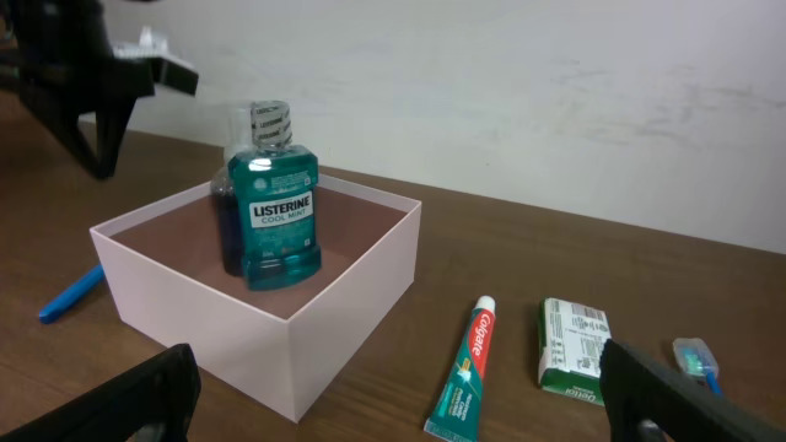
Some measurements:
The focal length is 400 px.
- vertical end effector jog to the toothpaste tube at pixel (451, 424) in wrist frame (cm): 16.1 down
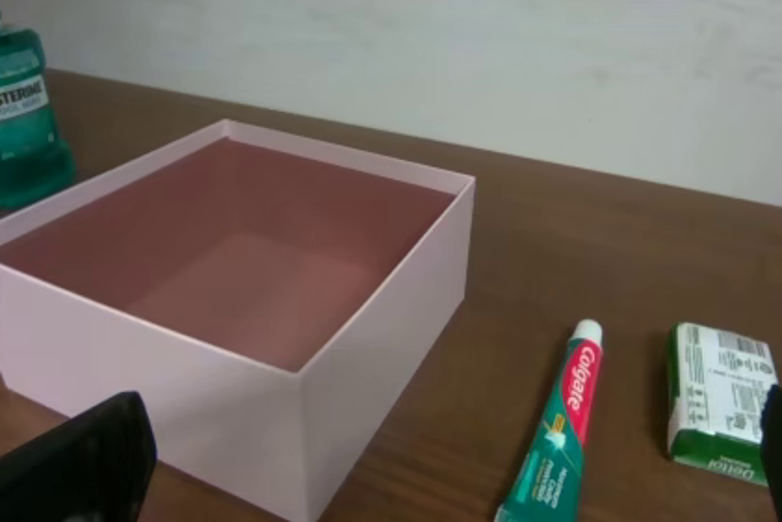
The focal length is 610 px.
- vertical end effector jog to the toothpaste tube at pixel (541, 509) in wrist frame (cm): 16.1 down
